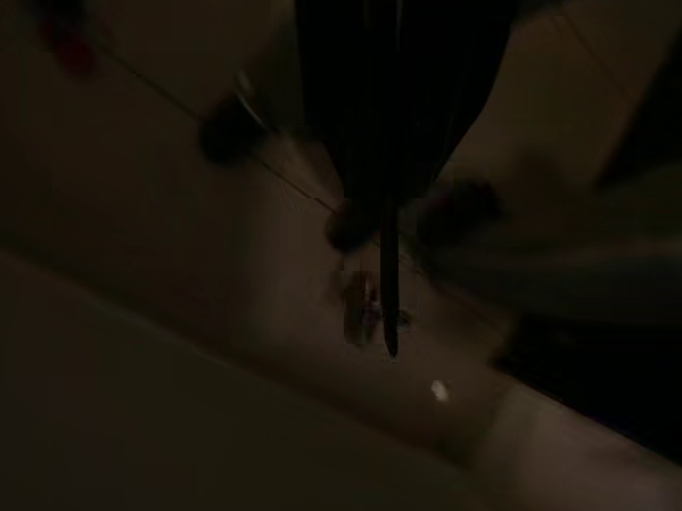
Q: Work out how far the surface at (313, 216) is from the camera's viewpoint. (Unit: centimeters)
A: 70.4 centimeters
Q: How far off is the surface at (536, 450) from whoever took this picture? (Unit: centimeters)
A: 81.9 centimeters
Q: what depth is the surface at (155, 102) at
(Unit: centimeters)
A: 60.2 centimeters
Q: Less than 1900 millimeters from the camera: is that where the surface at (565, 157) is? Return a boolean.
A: true
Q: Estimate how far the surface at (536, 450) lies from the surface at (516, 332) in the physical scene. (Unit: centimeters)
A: 21.6 centimeters
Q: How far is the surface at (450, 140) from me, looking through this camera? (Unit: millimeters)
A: 81 millimeters
